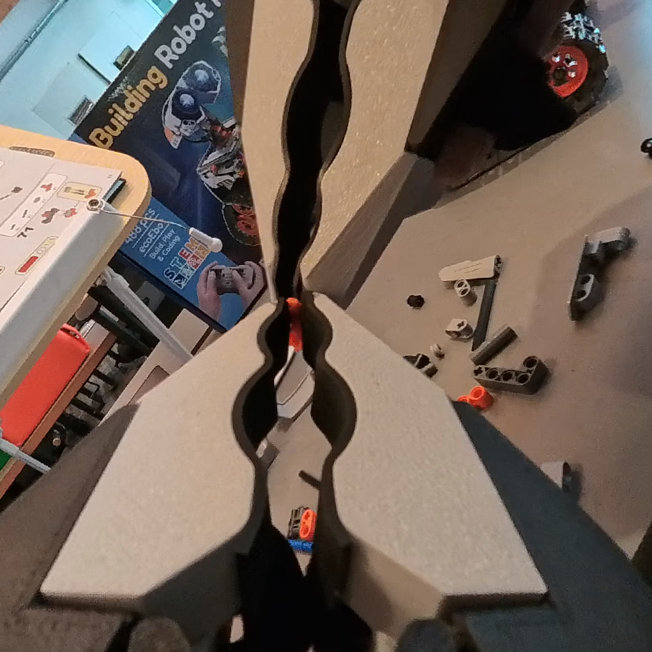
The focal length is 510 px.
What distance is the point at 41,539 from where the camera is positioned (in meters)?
0.07

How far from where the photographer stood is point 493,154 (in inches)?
14.24

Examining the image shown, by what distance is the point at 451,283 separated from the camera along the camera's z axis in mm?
317

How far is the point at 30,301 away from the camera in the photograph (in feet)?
1.05

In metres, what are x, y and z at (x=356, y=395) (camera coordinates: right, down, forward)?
(0.005, 0.014, 0.096)

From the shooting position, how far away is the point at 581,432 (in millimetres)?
199

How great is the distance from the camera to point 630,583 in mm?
65

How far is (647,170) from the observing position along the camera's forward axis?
0.862ft

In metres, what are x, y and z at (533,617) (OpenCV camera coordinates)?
(0.024, 0.035, 0.061)

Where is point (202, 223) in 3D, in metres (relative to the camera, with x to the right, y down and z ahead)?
(-0.125, -0.098, 0.504)

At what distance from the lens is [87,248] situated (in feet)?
1.18

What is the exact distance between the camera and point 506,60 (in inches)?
5.46
